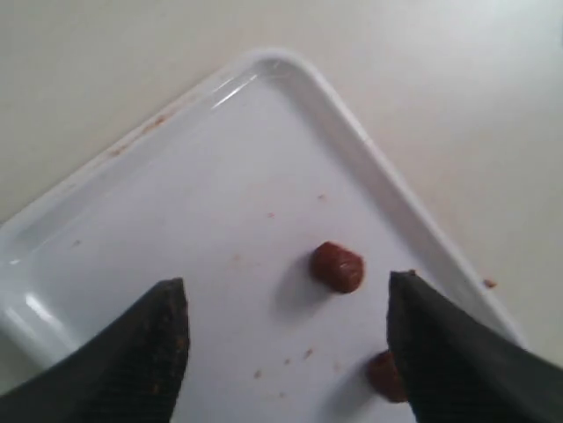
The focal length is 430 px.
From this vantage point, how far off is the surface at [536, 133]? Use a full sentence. By my estimate, the surface at [536, 133] is 30.3cm from the camera.
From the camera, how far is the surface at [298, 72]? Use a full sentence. From the viewpoint of this photo, the surface at [298, 72] is 24.0cm away.
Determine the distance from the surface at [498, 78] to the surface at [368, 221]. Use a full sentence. A string stretched from the surface at [498, 78] to the surface at [368, 221] would measure 14.3cm.
